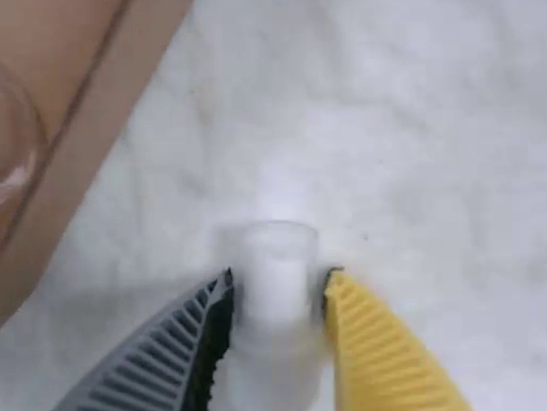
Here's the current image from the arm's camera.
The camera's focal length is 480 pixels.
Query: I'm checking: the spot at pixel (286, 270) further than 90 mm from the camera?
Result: Yes
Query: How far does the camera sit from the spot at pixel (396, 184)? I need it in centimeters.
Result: I'd say 12.6 cm.
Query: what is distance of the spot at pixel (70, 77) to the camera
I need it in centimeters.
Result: Depth: 12.6 cm.
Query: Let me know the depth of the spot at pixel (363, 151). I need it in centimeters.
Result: Approximately 12.4 cm.
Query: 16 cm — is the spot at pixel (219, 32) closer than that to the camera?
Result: Yes
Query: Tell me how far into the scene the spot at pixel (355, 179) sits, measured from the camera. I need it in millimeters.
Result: Around 126 mm.
